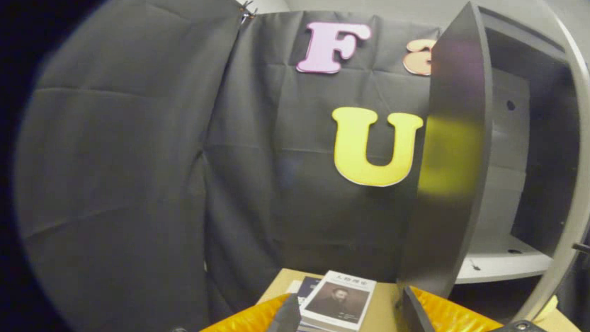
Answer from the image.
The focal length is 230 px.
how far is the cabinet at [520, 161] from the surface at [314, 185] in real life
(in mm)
Approx. 792 mm.

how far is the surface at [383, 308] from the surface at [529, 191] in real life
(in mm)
Approx. 714 mm.

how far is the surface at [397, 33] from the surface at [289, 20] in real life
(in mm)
Approx. 564 mm.

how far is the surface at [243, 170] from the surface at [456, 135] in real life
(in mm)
Approx. 787 mm.

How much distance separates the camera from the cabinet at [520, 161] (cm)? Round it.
Approx. 48 cm.

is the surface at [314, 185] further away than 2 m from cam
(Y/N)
N.

